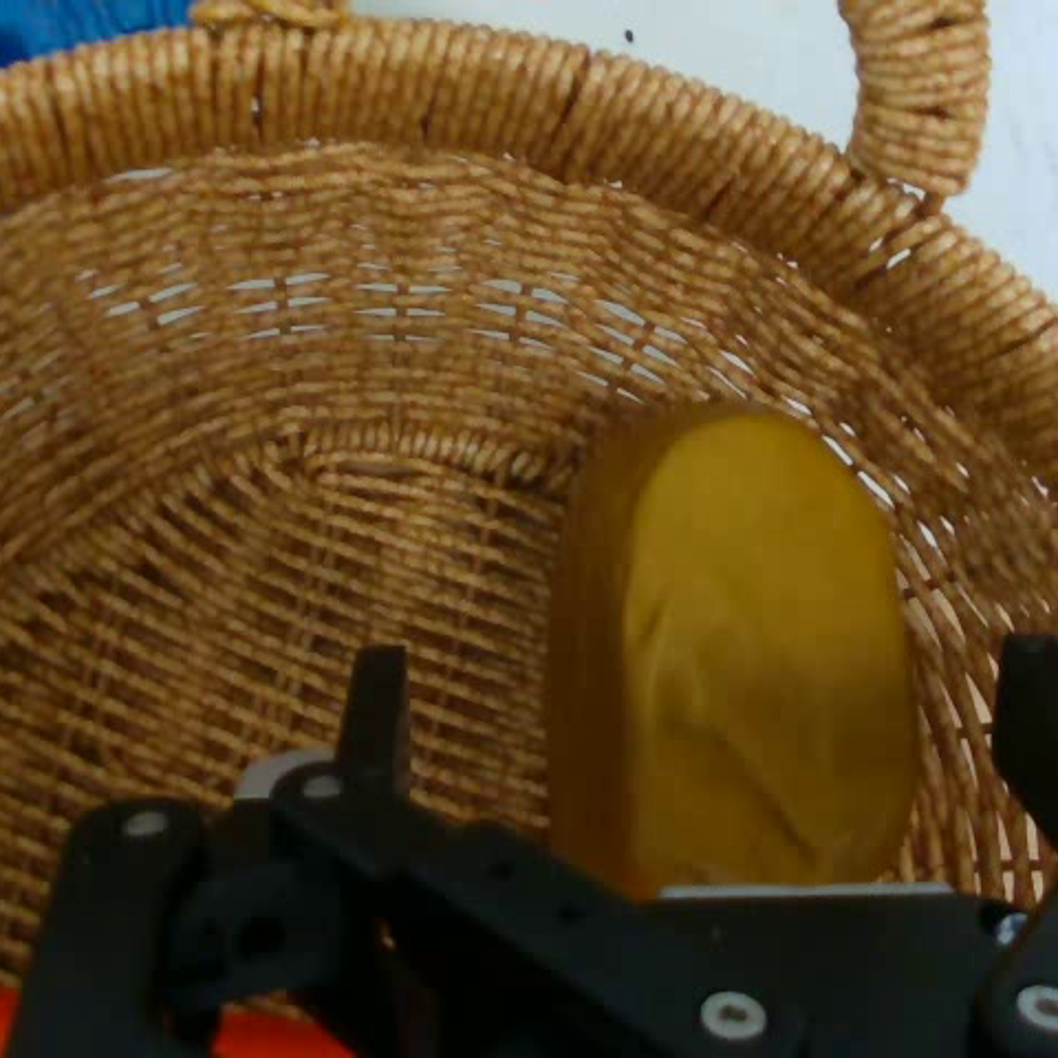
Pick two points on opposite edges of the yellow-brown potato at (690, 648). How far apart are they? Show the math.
Actual size ≈ 6.0 cm
Endpoints: (548, 656), (907, 637)
Apparent size = √((907 - 548)² + (656 - 637)²) = 360 px
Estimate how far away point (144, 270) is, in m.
0.22
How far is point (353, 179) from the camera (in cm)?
21.4
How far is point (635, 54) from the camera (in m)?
0.30
